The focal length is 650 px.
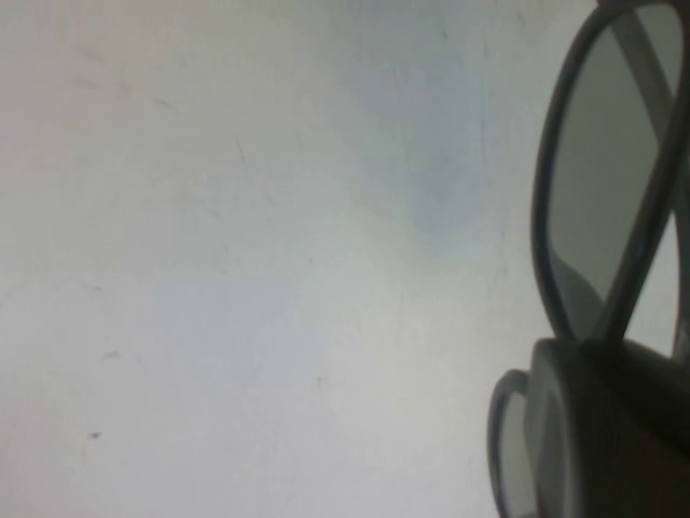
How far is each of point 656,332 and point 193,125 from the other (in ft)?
0.599

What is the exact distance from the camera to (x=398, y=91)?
0.680 feet

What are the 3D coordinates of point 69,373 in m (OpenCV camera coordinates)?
(-0.097, 0.039, 0.237)

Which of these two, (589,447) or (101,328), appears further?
(101,328)

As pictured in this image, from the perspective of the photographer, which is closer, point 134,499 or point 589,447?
point 589,447

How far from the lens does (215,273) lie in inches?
8.91

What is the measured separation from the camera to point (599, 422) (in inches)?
3.39

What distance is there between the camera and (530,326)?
240mm

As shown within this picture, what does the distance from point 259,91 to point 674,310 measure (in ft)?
0.554

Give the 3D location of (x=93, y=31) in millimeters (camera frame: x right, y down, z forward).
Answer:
(-73, -70, 196)

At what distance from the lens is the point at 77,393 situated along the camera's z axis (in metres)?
0.240

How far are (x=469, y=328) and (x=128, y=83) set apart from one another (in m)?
0.143

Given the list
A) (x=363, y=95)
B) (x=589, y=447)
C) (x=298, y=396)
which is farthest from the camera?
(x=298, y=396)

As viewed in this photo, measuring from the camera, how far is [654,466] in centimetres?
7.5

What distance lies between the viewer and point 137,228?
219 millimetres

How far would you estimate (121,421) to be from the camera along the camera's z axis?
0.246 meters

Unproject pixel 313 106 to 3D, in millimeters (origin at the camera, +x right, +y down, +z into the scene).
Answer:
(-7, -51, 208)

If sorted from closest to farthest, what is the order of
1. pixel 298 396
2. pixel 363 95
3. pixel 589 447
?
pixel 589 447 < pixel 363 95 < pixel 298 396

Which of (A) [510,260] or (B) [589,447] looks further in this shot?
(A) [510,260]

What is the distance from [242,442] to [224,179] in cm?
10.4

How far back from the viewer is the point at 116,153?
0.210 metres

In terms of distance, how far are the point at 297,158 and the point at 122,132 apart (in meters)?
0.056
